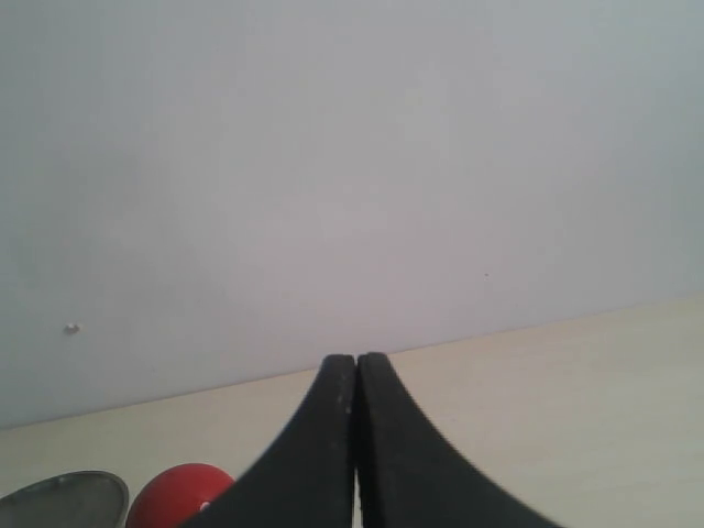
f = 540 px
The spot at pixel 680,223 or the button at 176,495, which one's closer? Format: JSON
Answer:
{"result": "button at 176,495"}
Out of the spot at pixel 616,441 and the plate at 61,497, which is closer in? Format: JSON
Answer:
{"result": "spot at pixel 616,441"}
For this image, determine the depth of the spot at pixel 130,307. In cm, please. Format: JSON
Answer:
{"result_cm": 68.2}
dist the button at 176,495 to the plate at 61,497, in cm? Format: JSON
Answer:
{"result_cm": 21.7}
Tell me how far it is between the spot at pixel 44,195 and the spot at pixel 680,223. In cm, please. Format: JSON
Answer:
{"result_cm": 73.8}
